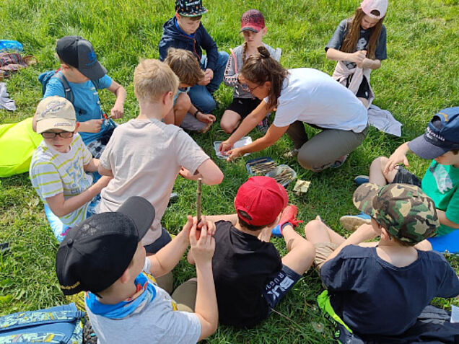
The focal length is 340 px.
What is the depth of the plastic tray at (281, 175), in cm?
375.8
